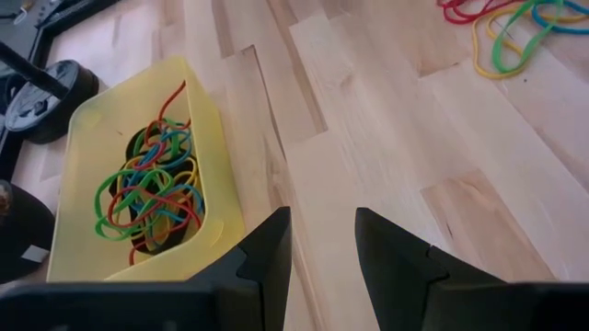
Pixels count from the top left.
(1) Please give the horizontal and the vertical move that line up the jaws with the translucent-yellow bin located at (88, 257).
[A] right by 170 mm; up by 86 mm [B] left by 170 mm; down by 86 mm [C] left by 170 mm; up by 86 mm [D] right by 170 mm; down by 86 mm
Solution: B
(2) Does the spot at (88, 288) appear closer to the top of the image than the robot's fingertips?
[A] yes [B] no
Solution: B
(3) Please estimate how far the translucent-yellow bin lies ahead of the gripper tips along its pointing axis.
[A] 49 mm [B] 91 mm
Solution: B
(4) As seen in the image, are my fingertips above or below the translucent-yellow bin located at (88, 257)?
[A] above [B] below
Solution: A
